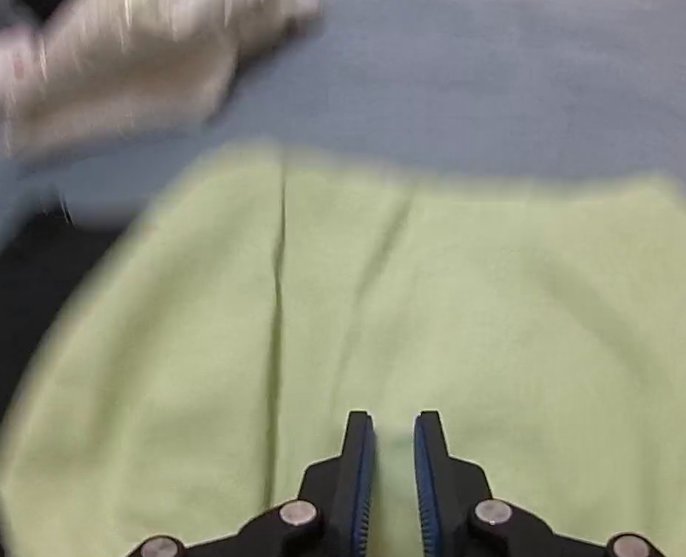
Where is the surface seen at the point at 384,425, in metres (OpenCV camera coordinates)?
(0.012, 0.045, 0.132)

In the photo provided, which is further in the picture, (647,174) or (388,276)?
(647,174)

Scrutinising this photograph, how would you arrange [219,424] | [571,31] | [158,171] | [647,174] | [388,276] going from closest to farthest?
[219,424] < [388,276] < [647,174] < [158,171] < [571,31]

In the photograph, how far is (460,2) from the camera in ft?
1.598

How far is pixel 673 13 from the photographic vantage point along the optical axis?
471 millimetres

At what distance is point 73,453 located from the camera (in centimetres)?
13.0

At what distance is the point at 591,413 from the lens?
0.396 feet

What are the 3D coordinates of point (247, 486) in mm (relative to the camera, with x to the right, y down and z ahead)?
(-29, 60, 120)

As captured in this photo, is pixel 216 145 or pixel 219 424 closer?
pixel 219 424

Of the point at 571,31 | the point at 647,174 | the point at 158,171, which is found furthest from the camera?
the point at 571,31

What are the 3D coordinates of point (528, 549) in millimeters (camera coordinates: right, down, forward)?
(30, 45, 61)

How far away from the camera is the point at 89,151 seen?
36.3cm

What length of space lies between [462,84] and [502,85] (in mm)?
32

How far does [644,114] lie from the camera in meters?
0.274

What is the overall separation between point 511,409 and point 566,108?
257 millimetres

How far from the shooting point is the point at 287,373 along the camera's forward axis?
0.149 metres

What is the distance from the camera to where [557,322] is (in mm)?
144

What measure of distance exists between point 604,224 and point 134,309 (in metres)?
0.196

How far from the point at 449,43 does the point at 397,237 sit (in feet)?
1.005

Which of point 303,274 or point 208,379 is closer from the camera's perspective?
point 208,379

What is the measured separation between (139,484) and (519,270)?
0.153 m

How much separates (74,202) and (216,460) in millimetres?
272

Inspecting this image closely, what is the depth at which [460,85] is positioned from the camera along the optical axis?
323mm
